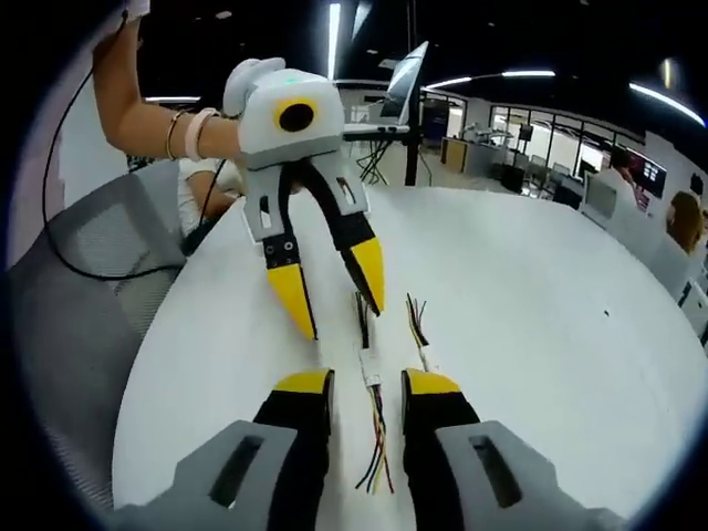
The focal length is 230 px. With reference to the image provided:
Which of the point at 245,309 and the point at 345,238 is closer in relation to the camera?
the point at 345,238

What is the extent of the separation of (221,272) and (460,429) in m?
0.295

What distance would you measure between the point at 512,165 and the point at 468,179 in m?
1.408

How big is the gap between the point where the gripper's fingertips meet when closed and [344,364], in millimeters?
53

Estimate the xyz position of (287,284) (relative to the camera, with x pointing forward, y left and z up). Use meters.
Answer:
(0.142, 0.048, -0.011)

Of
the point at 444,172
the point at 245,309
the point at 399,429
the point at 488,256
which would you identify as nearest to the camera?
the point at 399,429

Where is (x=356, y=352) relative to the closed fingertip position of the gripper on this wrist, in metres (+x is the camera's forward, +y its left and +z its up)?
(0.051, 0.016, -0.013)

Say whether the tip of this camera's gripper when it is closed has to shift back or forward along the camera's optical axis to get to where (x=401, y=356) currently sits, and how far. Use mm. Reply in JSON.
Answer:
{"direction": "forward", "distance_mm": 48}

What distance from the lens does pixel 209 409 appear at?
4.81 inches

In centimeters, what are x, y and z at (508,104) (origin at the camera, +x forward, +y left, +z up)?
(418.8, -393.8, 441.7)

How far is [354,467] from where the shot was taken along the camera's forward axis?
104mm

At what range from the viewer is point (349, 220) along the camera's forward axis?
0.157m

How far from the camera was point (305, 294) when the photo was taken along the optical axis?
0.145 meters

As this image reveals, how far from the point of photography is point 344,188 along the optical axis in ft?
0.549

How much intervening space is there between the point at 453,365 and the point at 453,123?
264.21 inches

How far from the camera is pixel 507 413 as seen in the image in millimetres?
125

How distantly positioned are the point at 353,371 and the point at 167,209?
84.4 cm

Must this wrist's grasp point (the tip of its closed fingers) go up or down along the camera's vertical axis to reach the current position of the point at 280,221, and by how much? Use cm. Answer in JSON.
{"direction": "up", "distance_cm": 8.7}

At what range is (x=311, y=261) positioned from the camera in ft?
0.923

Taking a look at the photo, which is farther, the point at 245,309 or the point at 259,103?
the point at 245,309

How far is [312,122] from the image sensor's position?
0.129 metres

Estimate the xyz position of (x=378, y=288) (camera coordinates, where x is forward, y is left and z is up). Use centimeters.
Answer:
(15.2, -1.1, -1.3)

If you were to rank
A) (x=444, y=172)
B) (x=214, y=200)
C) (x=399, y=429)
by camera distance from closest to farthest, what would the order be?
(x=399, y=429) < (x=214, y=200) < (x=444, y=172)

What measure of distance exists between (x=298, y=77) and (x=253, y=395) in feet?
0.730

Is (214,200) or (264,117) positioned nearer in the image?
(264,117)

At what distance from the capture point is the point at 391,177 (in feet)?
10.488

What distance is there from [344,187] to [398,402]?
0.162m
